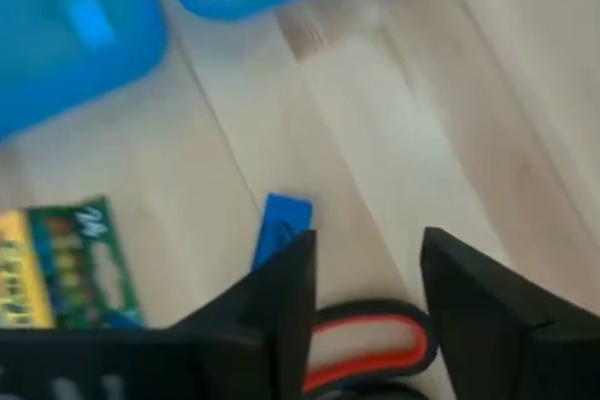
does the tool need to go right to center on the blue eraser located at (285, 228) No
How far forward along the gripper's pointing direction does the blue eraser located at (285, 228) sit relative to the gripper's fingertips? Approx. 0.062 m.
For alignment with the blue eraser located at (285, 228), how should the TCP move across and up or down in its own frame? Left: 0.029 m, down: 0.027 m.
